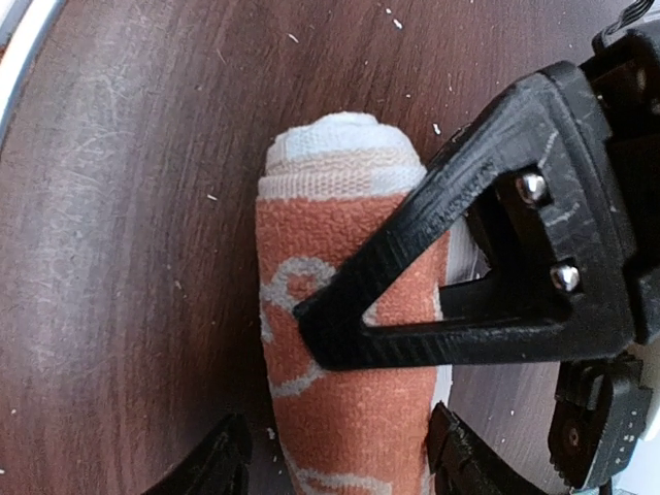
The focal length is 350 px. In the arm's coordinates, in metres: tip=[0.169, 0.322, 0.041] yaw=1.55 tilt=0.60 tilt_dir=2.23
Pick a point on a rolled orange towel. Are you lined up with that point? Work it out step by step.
Rolled orange towel: pixel (345, 413)
Where the gripper would land if lowered straight down: (340, 432)
Error right in the picture ≈ -0.004 m
Error up in the picture ≈ 0.014 m
Picture right, in the arm's axes = (cos(yaw), sin(yaw)) = (cos(1.55), sin(1.55)) = (0.021, 1.000)
Picture up, in the arm's axes = (-sin(yaw), cos(yaw)) = (-1.000, 0.021)
Move = error right * picture right + error up * picture up = -0.004 * (0.021, 1.000) + 0.014 * (-1.000, 0.021) = (-0.014, -0.004) m
New position = tip + move = (0.169, 0.322) + (-0.014, -0.004) = (0.155, 0.318) m
Distance to move = sqrt((-0.014)^2 + (-0.004)^2) = 0.015 m
Lined up (within 0.02 m)? 0.015 < 0.02, so yes
